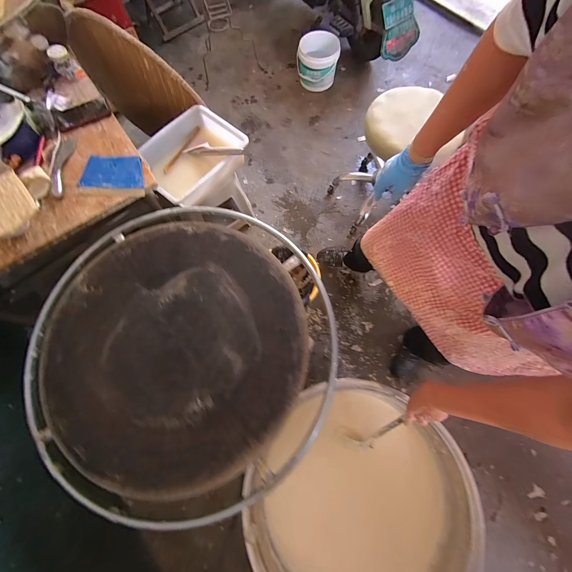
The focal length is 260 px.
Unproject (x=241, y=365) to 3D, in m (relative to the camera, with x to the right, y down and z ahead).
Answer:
(-0.096, 0.170, 0.548)

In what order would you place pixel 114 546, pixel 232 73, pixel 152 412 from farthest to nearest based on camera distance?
pixel 232 73, pixel 114 546, pixel 152 412

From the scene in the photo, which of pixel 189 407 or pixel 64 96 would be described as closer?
pixel 189 407

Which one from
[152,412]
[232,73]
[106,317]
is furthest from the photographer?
[232,73]

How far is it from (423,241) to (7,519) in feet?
3.906

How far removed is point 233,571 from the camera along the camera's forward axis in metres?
0.880

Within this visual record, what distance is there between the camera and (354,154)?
55.06 inches

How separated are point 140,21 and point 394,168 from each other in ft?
7.736

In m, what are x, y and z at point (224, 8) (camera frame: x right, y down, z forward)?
(-0.334, -1.509, 1.390)

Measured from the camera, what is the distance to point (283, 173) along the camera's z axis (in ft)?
4.549

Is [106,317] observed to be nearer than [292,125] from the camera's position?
Yes

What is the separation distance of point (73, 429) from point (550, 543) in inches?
62.30

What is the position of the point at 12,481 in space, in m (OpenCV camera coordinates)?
(-0.727, 0.519, 0.681)

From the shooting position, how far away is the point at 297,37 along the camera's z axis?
167.4cm

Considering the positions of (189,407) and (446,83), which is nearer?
(189,407)

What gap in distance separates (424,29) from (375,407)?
7.517 ft

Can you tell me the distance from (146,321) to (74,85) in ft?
2.814

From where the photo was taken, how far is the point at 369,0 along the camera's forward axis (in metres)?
1.280

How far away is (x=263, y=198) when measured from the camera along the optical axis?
52.91 inches

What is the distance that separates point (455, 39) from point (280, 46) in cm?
110.6

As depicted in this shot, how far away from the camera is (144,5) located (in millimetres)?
1713

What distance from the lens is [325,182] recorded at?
4.443ft

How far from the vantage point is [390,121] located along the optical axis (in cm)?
88.2
